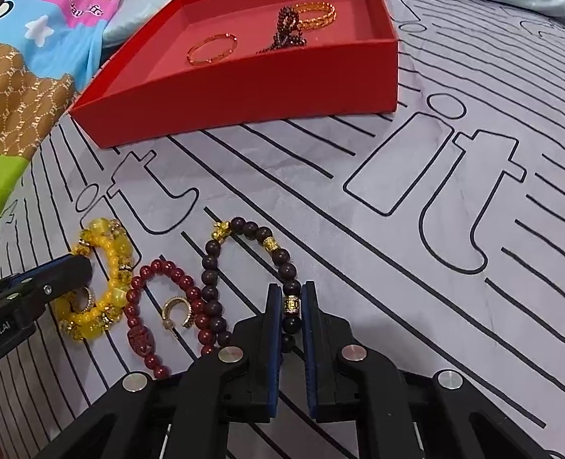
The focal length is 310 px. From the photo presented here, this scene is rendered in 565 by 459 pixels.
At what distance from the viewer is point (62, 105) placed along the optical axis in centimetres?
32.9

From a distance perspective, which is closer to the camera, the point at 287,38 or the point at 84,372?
the point at 84,372

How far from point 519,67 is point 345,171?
7.18 inches

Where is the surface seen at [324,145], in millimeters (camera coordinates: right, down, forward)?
(23, -47, 169)

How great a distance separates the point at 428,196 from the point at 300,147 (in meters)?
0.08

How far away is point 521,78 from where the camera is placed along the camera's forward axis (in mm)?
160

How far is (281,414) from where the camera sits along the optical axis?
11.0 centimetres

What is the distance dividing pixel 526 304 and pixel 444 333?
0.04 metres

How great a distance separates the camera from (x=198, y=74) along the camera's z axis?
0.519ft

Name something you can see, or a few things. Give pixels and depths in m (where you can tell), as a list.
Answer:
- red bead bracelet (151, 317)
- red tray (251, 92): 0.168 m
- dark bead bracelet (251, 232)
- gold chain bracelet (316, 14)

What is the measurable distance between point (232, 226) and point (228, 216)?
0.01m

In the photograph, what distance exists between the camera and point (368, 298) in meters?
0.12

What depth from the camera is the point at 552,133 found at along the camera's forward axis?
13.3cm

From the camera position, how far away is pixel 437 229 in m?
0.13

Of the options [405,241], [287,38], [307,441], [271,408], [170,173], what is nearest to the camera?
[271,408]

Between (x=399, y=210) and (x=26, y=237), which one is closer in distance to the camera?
(x=399, y=210)

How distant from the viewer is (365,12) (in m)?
0.24

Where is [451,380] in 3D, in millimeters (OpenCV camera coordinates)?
(42, 38, 62)
